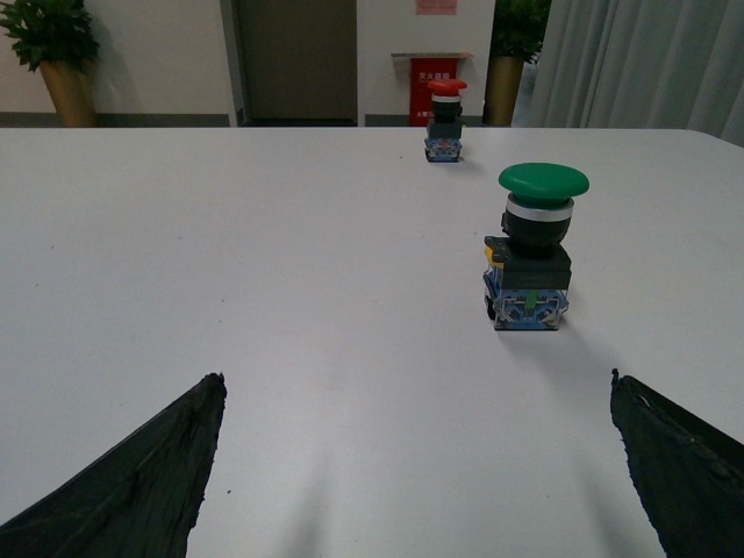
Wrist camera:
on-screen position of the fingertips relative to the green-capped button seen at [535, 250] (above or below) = below
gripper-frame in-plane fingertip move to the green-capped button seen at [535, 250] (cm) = 6.8 right, 2.5 down
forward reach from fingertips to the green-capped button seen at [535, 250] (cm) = 12.1
